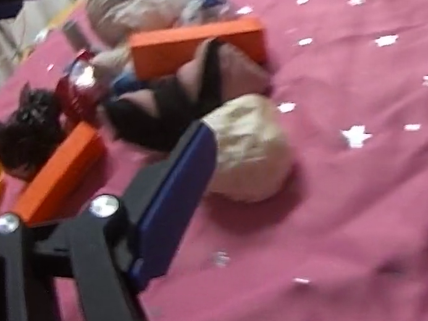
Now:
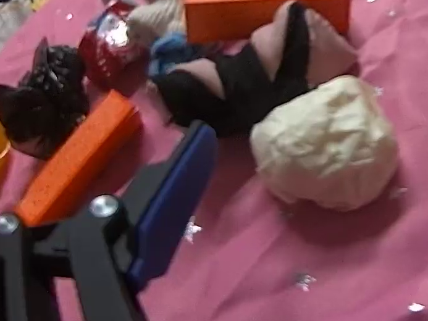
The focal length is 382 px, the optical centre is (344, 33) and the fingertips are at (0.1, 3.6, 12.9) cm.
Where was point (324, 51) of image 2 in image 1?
[236, 76]
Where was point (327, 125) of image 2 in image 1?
[225, 131]
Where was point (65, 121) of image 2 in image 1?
[46, 149]
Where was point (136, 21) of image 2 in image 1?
[98, 65]
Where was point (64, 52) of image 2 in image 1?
[43, 93]
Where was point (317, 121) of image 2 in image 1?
[218, 128]
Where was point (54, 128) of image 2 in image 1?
[37, 155]
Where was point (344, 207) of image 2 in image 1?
[250, 199]
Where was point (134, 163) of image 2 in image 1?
[100, 178]
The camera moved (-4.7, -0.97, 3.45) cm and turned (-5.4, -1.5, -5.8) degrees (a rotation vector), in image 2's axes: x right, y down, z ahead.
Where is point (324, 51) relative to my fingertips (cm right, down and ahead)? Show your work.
In image 1: (236, 76)
Lens distortion: small
With the camera's turn undone = (236, 76) rotated by (5.4, 1.5, 5.8) degrees = (245, 29)
Disparity in x = 245 - 324 = -79 px
Pixels from centre = 245 - 344 = -99 px
Depth = (focal length * move right - pixels from centre * move ahead) / disparity = (382 * (-4.7) - (-99) * 3.45) / (-79) = (-1795.4 - (-341.55)) / (-79) = -1453.85 / (-79) = 18.4 cm
Right of the camera = (x - centre x) * depth / focal length = (324 - 344) * 18.4 / 382 = -1.0 cm
Down from the camera = (y - centre y) * depth / focal length = (51 - 33) * 18.4 / 382 = 0.9 cm
Offset = (right, down, depth) - fingertips = (-1.0, 0.9, 18.4) - (0.1, 3.6, 12.9) = (-1.1, -2.7, 5.5) cm
Would closing now pinch that exact spot? no
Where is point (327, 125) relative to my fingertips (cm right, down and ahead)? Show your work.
In image 1: (225, 131)
Lens distortion: too large to triangulate
Estimated depth: about 13.6 cm
Right of the camera = (x - centre x) * depth / focal length = (327 - 344) * 13.6 / 382 = -0.6 cm
Down from the camera = (y - centre y) * depth / focal length = (125 - 33) * 13.6 / 382 = 3.3 cm
Offset = (right, down, depth) - fingertips = (-0.6, 3.3, 13.6) - (0.1, 3.6, 12.9) = (-0.7, -0.3, 0.7) cm
Would closing now pinch that exact spot? maybe
